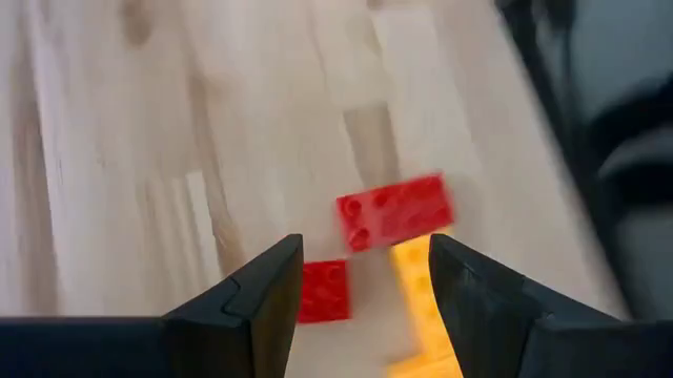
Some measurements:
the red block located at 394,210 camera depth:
19.1cm
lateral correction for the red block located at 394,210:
right
